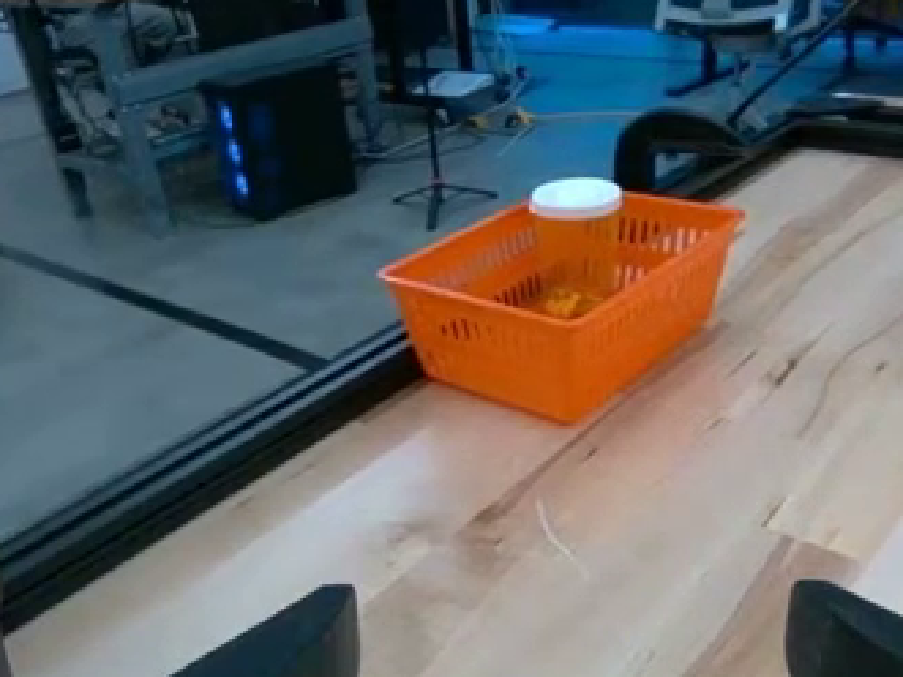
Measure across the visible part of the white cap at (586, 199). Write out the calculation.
Physical size ≈ 4.4 cm
Endpoints: (530, 199), (620, 199)
Size in pixels = 620 - 530 = 90 px
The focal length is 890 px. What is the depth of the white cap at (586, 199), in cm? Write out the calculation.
Depth = focal length × physical size / size in pixels = 890 × 4.4 / 90 = 43.5 cm
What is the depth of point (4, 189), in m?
3.757
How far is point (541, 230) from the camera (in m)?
0.443
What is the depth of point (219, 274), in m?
2.803
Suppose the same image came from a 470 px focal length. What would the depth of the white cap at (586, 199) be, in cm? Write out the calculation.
Depth = focal length × physical size / size in pixels = 470 × 4.4 / 90 = 23.0 cm
